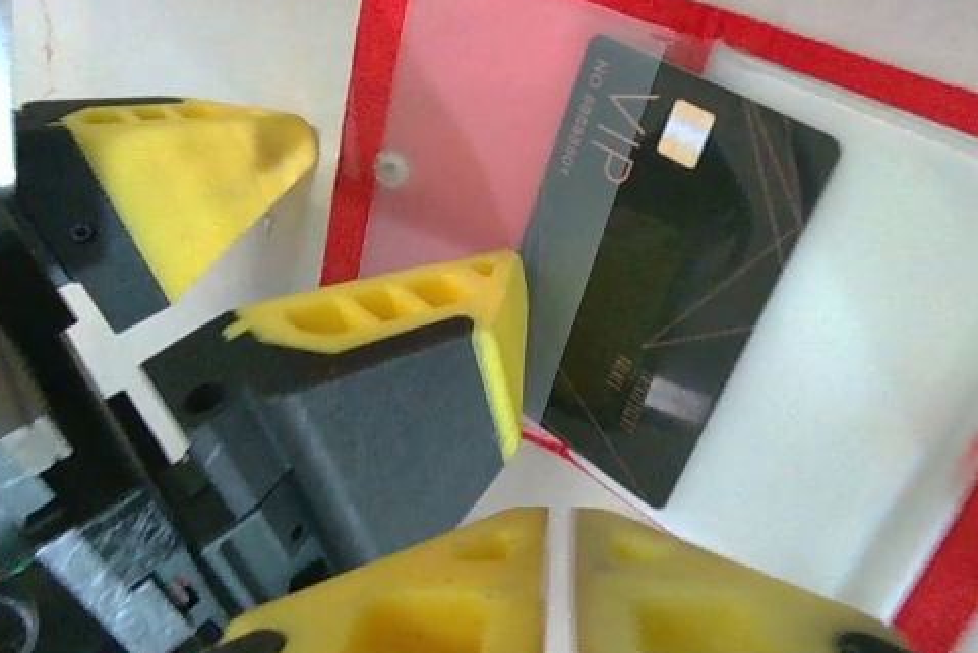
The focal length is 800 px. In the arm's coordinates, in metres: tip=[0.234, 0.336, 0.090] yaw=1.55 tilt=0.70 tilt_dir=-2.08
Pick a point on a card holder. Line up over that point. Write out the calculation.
Card holder: at (377, 78)
Where the gripper would land: (798, 383)
Error right in the image ≈ -0.107 m
Error up in the image ≈ 0.062 m
Image right, in the arm's axes = (cos(yaw), sin(yaw)) = (cos(1.55), sin(1.55)) = (0.021, 1.000)
Image up, in the arm's axes = (-sin(yaw), cos(yaw)) = (-1.000, 0.021)
Move = error right × image right + error up × image up = -0.107 × (0.021, 1.000) + 0.062 × (-1.000, 0.021) = (-0.064, -0.106) m
New position = tip + move = (0.234, 0.336) + (-0.064, -0.106) = (0.170, 0.230) m
Distance to move = √((-0.064)² + (-0.106)²) = 0.124 m
Lined up before the move (within 0.02 m)? 0.124 ≥ 0.02, so no
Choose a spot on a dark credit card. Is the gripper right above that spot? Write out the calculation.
Dark credit card: at (698, 283)
Where the gripper would land: (798, 383)
Error right in the image ≈ -0.019 m
Error up in the image ≈ 0.019 m
Image right, in the arm's axes = (cos(yaw), sin(yaw)) = (cos(1.55), sin(1.55)) = (0.021, 1.000)
Image up, in the arm's axes = (-sin(yaw), cos(yaw)) = (-1.000, 0.021)
Move = error right × image right + error up × image up = -0.019 × (0.021, 1.000) + 0.019 × (-1.000, 0.021) = (-0.019, -0.019) m
New position = tip + move = (0.234, 0.336) + (-0.019, -0.019) = (0.215, 0.317) m
Distance to move = √((-0.019)² + (-0.019)²) = 0.027 m
Lined up (within 0.02 m)? 0.027 ≥ 0.02, so no
